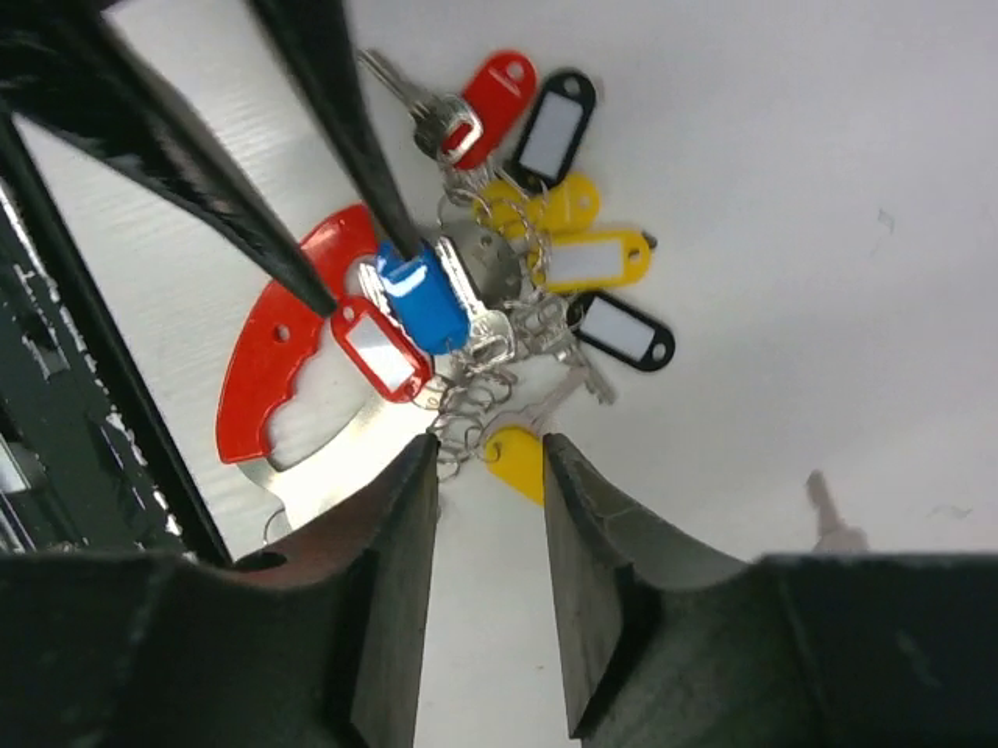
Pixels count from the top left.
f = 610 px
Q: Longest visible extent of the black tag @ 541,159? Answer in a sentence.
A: The overall length of the black tag @ 541,159 works out to 1.9 inches.
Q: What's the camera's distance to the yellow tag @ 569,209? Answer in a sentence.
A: The yellow tag @ 569,209 is at a depth of 9.3 inches.
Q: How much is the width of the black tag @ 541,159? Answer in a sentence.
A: The black tag @ 541,159 has a width of 0.8 inches.
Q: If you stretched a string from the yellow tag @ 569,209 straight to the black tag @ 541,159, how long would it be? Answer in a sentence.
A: A straight line from the yellow tag @ 569,209 to the black tag @ 541,159 would be 0.8 inches long.
